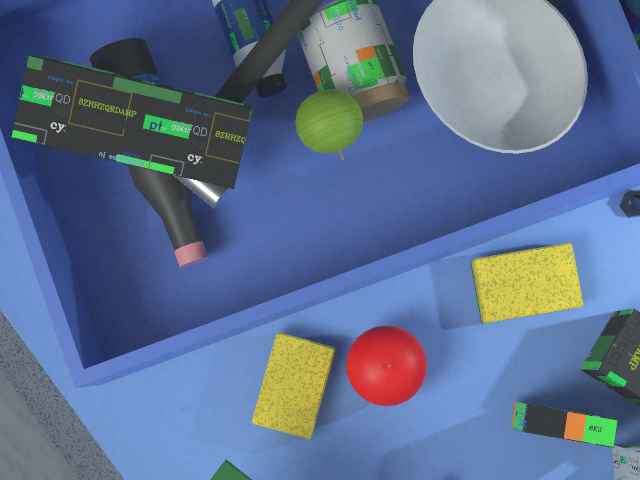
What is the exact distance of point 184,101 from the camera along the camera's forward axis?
0.994 metres

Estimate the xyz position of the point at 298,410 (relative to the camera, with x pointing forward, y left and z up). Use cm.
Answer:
(110.3, 2.1, -16.9)

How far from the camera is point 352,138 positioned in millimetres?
1049

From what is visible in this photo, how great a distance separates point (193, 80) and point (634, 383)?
538mm

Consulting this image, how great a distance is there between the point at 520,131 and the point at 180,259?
0.357 meters

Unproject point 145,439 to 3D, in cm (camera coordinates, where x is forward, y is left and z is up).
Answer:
(112.7, 17.7, -20.2)

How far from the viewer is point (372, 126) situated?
115.8 cm

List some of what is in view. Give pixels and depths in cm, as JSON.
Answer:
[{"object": "box", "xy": [564, 424], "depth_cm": 105.2}]

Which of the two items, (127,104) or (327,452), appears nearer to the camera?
(127,104)

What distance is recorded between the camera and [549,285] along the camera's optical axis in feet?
3.660

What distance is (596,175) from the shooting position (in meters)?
1.152

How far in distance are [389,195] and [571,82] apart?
0.214 meters

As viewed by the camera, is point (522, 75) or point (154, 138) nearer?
point (154, 138)

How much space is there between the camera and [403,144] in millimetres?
1156

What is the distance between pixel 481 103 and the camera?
1.094 meters

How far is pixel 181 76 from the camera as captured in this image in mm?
1165

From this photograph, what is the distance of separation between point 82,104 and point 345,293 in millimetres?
325

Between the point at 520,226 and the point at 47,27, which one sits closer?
the point at 520,226
